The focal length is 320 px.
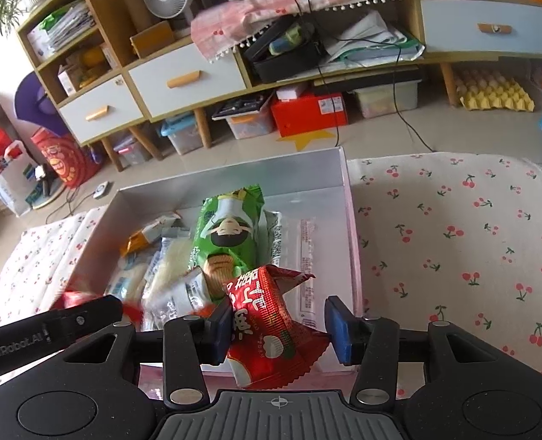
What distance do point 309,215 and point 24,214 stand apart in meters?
1.869

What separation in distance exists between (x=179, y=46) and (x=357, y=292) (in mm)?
931

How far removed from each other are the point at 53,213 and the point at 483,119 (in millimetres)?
1784

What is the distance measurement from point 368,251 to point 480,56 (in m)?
0.884

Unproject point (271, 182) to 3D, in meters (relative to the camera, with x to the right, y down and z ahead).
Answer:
(0.000, -0.036, 0.303)

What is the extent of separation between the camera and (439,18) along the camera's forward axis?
0.659 m

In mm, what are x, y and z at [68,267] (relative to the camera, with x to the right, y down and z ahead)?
(-259, 59, 344)

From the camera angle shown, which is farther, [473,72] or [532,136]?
[473,72]

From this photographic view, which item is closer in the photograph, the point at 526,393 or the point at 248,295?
the point at 526,393

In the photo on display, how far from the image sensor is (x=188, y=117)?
1058 millimetres

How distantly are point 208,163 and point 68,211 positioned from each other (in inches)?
27.77

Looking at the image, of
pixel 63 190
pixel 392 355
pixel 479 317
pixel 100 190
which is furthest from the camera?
pixel 63 190

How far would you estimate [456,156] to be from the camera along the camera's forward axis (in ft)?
0.943

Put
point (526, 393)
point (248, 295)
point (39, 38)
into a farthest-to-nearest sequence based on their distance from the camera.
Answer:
point (39, 38), point (248, 295), point (526, 393)

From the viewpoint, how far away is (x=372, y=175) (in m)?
0.299

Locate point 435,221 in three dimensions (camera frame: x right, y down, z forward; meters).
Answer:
(0.136, 0.001, 0.239)

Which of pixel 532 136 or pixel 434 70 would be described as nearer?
pixel 532 136

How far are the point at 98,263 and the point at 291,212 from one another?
200mm

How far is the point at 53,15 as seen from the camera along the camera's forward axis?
0.724 metres

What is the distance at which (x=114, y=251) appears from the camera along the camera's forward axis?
31.2cm

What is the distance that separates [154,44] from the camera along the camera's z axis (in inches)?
33.51

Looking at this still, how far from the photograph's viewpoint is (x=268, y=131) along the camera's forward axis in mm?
1065

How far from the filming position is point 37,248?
0.410 metres
